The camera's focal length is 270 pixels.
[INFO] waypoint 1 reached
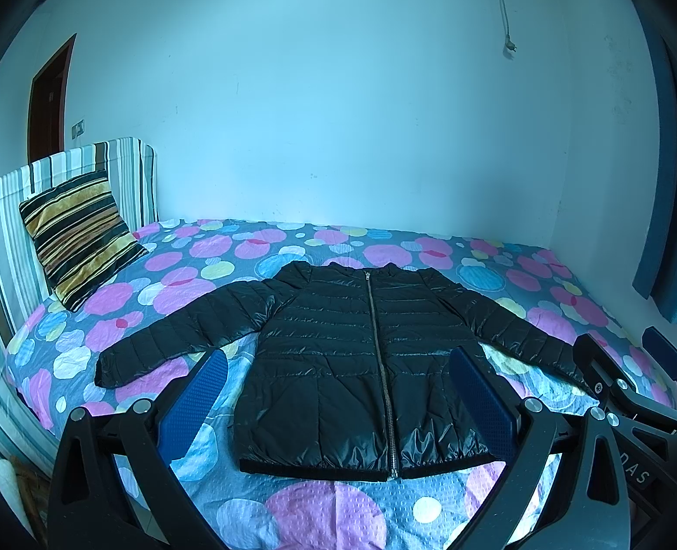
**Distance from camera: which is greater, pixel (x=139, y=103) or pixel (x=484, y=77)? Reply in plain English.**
Looks like pixel (x=139, y=103).

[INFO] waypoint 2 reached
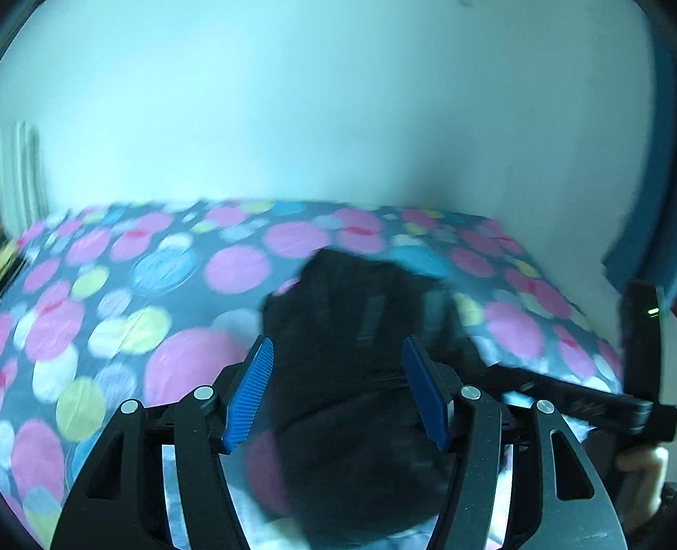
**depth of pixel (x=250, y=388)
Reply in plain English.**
Its depth is about 8.6 cm.

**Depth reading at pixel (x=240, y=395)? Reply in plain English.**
7.7 cm or so.

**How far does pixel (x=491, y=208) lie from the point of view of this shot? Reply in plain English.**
97.9 cm.

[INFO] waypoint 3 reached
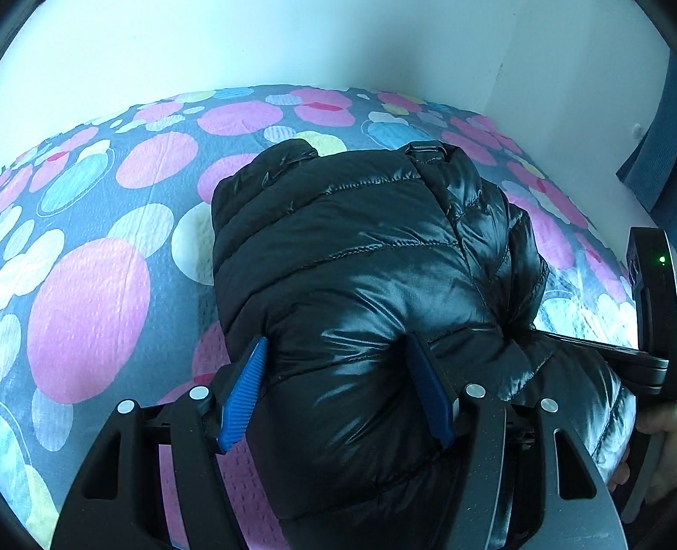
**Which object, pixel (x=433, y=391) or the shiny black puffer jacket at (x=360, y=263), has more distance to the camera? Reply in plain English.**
My answer is the shiny black puffer jacket at (x=360, y=263).

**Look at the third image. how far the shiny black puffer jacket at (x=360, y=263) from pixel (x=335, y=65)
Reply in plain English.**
It comes to 69.1 cm.

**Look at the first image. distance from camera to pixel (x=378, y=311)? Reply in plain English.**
That's 55.3 cm.

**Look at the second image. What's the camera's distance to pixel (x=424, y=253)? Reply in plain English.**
Close to 66.5 cm.

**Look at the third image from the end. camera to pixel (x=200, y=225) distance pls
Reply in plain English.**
Somewhere near 100.3 cm.

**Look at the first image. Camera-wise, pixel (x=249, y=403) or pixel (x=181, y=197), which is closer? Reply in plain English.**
Pixel (x=249, y=403) is nearer.

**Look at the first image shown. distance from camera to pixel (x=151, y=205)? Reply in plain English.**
99.9 cm.

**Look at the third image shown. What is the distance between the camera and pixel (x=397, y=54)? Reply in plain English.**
The depth is 54.7 cm.

